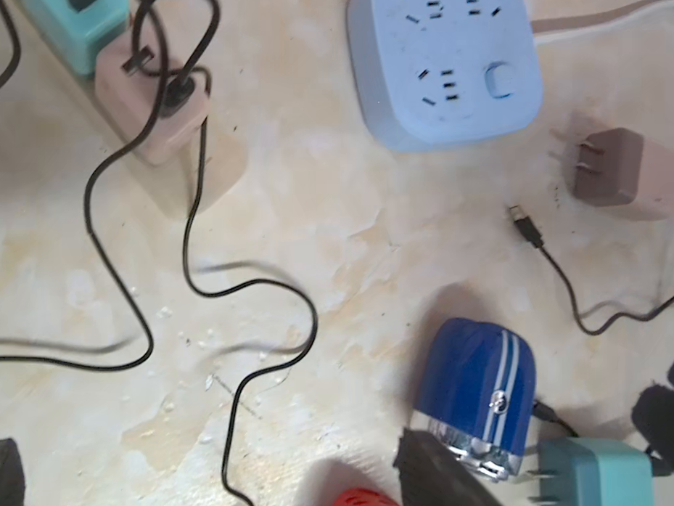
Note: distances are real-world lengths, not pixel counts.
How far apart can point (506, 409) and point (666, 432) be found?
0.277 feet

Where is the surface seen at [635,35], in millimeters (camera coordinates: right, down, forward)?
(196, -142, 384)

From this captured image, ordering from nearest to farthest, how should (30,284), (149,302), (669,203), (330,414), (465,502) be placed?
(465,502)
(30,284)
(149,302)
(330,414)
(669,203)

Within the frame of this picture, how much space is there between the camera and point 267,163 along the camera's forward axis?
0.260 metres

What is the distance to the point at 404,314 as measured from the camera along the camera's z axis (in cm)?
29.7

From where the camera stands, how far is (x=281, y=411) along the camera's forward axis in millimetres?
262

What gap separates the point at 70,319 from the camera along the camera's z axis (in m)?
0.213

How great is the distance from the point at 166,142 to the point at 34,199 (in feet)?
0.317

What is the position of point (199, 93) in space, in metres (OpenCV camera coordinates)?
(-0.048, -0.053, 0.163)

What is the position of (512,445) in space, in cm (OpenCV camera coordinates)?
(8.0, 8.6, 28.3)

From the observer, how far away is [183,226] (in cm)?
23.7

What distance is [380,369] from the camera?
289 millimetres

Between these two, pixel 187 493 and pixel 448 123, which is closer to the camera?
pixel 187 493

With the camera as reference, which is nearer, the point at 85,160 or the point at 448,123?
the point at 85,160

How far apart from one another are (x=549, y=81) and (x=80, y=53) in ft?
0.978

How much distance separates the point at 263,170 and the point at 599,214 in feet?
0.735

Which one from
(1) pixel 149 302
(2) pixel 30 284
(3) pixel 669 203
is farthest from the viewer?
(3) pixel 669 203

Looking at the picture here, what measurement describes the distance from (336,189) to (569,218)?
159 millimetres

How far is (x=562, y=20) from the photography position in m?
0.357

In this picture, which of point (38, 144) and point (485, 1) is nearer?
point (38, 144)

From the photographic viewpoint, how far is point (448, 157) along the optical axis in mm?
312

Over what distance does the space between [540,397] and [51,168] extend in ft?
0.990

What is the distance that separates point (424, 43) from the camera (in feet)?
0.885
